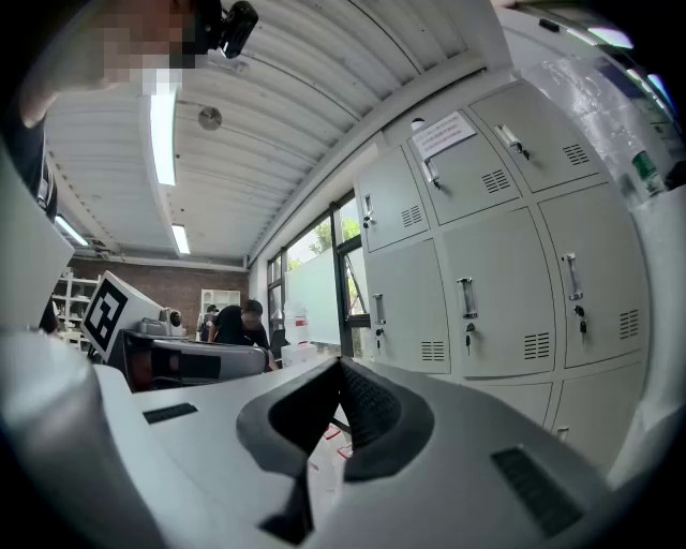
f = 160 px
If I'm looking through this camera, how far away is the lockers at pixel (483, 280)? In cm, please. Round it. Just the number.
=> 35
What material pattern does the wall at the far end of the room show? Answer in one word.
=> Brick
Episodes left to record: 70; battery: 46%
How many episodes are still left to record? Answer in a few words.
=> 70 episodes
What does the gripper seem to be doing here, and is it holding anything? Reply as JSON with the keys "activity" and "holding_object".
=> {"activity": "being held or moved near a wall of cabinets, with no clear task under way", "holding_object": false}
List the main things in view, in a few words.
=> Gripper, grey lockers, windows, ceiling lights, shelves, people
